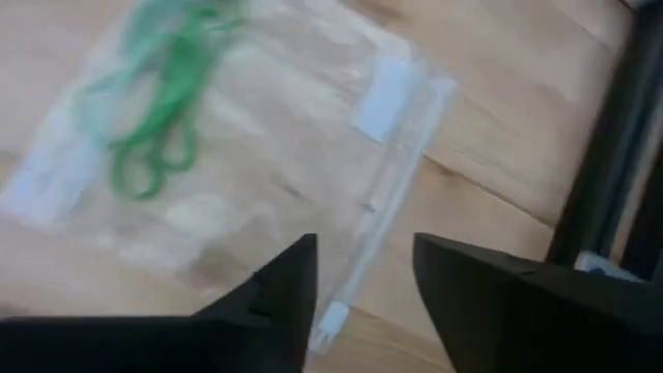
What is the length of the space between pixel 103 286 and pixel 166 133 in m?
0.07

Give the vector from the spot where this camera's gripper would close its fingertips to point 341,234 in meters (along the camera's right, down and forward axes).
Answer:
(-0.007, 0.004, 0.055)

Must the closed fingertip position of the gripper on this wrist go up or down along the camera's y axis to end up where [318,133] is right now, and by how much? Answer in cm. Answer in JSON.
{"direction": "up", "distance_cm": 4.6}

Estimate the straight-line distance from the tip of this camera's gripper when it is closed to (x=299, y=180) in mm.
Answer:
63

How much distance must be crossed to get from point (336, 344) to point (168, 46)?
0.16 metres

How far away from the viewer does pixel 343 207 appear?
0.543 ft

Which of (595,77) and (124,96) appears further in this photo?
(595,77)

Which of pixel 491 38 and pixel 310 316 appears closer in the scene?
pixel 310 316

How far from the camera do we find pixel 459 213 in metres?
0.18

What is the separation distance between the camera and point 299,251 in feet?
0.29

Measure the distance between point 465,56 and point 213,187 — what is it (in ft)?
0.50

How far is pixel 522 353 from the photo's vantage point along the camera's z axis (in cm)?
5.5

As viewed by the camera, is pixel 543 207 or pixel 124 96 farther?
pixel 543 207

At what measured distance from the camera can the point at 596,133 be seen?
0.661ft

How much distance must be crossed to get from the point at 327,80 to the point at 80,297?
0.481 ft

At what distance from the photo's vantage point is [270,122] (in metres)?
0.16

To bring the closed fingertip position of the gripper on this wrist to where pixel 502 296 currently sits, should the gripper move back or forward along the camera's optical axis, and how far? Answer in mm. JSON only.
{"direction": "back", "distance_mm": 46}

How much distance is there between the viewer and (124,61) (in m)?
0.15

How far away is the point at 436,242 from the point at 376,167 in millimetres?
83

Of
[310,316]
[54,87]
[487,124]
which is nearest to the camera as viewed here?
[310,316]

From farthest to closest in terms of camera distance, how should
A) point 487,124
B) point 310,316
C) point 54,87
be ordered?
point 487,124, point 54,87, point 310,316

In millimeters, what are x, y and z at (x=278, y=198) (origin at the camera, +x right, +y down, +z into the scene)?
(-26, 4, 159)

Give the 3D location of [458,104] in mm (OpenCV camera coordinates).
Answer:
(68, -47, 184)

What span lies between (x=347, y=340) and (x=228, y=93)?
0.13 meters

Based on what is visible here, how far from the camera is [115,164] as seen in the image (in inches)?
5.67

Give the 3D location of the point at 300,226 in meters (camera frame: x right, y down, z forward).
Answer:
(-0.016, 0.018, 0.160)

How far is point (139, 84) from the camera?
0.491 feet
